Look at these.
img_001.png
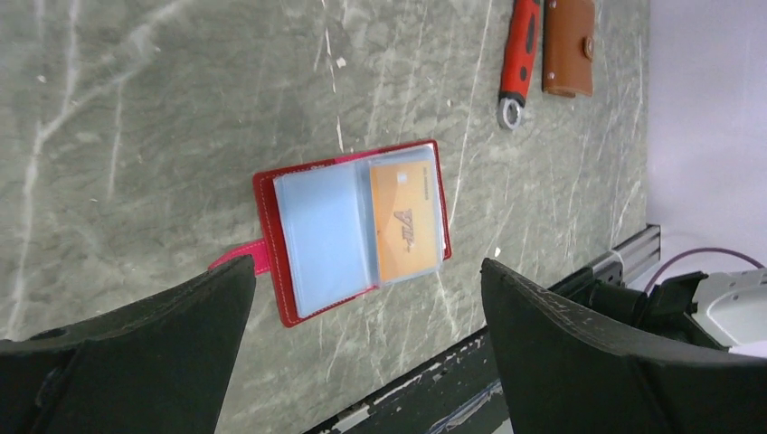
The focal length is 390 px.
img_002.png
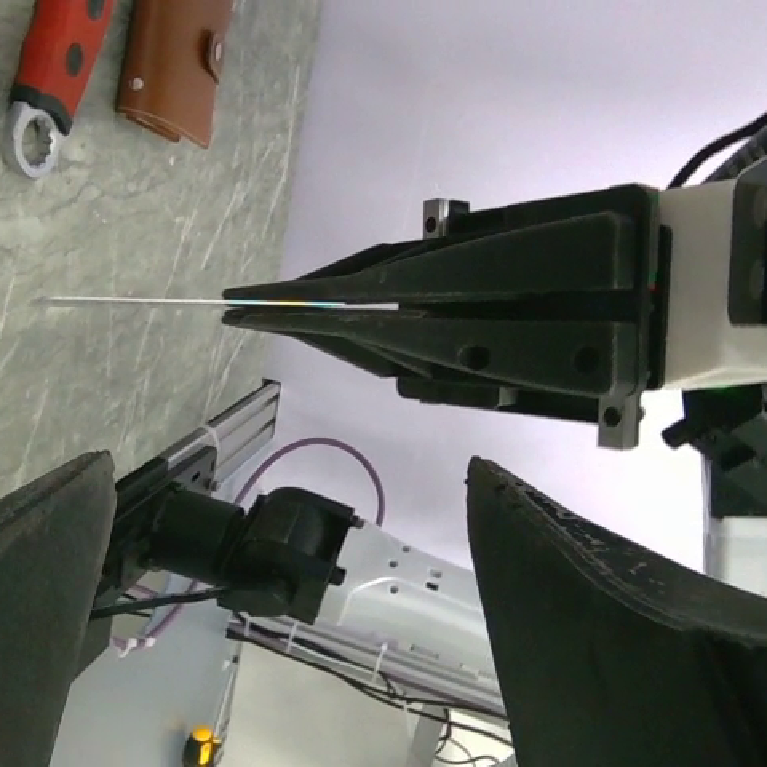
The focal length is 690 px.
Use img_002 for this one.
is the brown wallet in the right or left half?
Left.
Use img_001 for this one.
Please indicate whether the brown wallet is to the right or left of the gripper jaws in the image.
Right.
